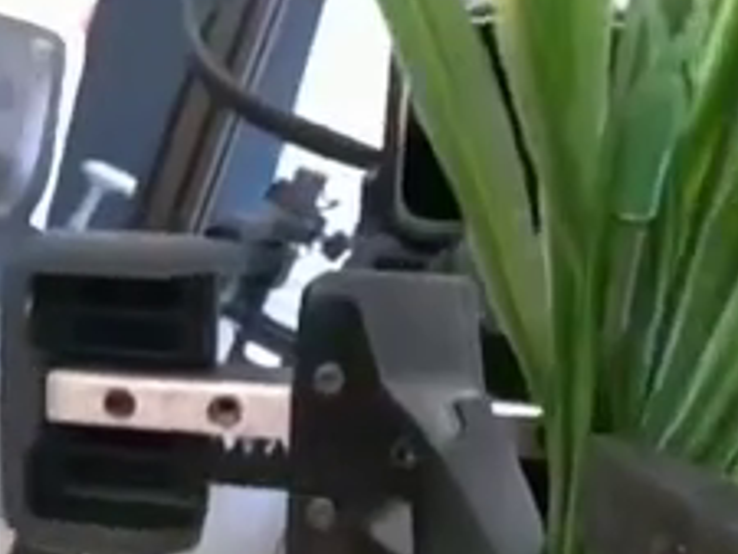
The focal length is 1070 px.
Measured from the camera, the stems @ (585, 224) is 11.6 centimetres away.
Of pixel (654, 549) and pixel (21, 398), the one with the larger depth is pixel (21, 398).
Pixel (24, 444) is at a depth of 19.3 centimetres.
